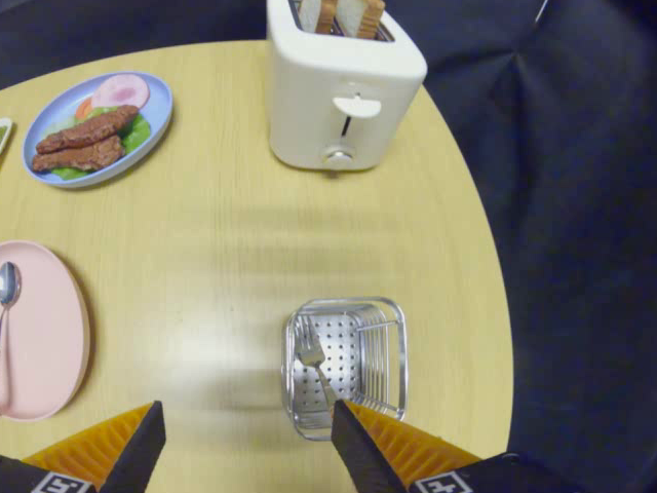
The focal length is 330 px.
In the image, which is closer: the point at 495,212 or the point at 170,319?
the point at 170,319

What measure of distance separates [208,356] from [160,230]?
6.08 inches

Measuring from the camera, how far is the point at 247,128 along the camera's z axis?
1.241ft

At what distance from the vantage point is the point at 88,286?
26.4 cm

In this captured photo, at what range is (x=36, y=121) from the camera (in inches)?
10.96

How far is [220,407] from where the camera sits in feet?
0.844

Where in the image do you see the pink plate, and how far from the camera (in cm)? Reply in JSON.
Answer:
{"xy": [21, 331], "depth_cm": 21.8}

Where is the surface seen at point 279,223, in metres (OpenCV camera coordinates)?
(-0.050, -0.028, 0.340)

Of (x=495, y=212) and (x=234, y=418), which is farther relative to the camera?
(x=495, y=212)

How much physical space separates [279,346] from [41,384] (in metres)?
0.254

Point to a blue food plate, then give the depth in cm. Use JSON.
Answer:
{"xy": [99, 130], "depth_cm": 28.5}

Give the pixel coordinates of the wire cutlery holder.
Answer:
(349, 363)

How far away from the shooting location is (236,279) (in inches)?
12.11

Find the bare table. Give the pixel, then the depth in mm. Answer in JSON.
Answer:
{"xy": [207, 231], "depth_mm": 319}

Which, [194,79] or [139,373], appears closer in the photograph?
[139,373]

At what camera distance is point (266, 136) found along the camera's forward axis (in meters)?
0.379

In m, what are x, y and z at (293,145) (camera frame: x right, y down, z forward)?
(-0.032, -0.117, 0.320)

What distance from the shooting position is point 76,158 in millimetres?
274

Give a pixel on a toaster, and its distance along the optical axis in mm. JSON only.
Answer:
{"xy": [344, 87], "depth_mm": 234}

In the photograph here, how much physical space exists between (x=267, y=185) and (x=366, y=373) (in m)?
0.246

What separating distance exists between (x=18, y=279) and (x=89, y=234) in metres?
0.104

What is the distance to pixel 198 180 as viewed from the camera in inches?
13.31
